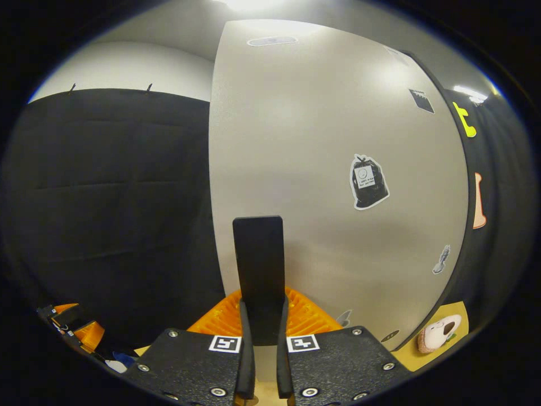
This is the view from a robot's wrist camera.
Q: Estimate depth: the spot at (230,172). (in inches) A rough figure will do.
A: I'd estimate 8in.
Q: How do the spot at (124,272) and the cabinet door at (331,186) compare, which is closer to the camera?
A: It looks like the cabinet door at (331,186) is nearer.
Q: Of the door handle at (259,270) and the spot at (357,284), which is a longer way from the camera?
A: The spot at (357,284) is further.
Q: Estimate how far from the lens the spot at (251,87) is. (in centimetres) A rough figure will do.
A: Somewhere near 19cm.
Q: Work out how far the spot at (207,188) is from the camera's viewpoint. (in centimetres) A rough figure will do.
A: Depth: 122cm.
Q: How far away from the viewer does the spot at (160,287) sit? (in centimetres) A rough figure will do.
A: The depth is 78cm.
